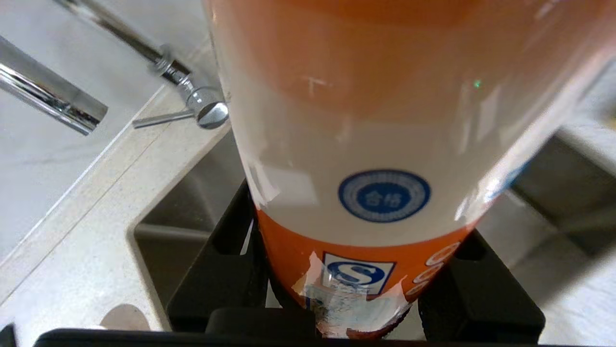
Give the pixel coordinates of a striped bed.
I don't see a striped bed.
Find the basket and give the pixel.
The camera can't see the basket from here.
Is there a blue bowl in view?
Nope
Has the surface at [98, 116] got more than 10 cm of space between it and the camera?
Yep
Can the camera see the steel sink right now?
Yep
